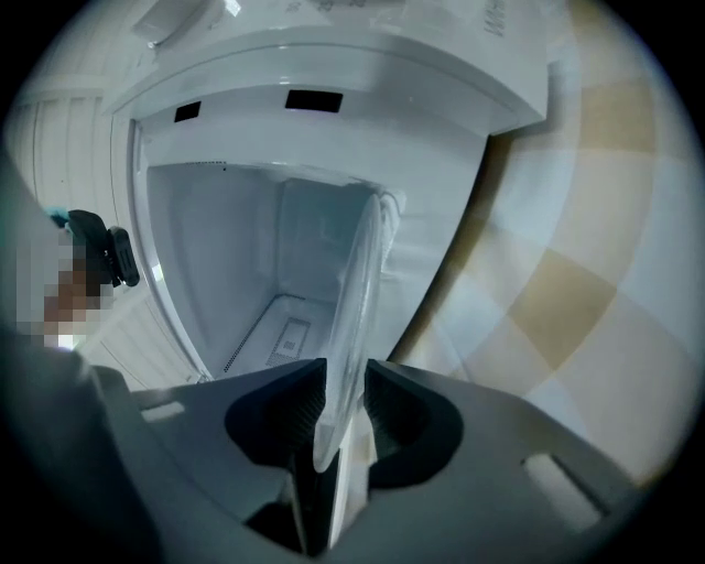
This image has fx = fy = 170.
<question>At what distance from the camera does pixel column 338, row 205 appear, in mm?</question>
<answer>Looks like 307 millimetres.</answer>
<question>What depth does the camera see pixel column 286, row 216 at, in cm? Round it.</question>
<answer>Roughly 32 centimetres from the viewpoint.</answer>
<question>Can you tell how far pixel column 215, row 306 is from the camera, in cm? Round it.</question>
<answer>That's 20 centimetres.</answer>
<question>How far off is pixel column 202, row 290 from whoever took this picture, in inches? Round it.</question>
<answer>It's roughly 7 inches from the lens.</answer>
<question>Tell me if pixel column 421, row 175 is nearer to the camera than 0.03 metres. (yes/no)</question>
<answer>No.</answer>
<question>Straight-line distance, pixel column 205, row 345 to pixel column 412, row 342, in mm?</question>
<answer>I get 251 millimetres.</answer>
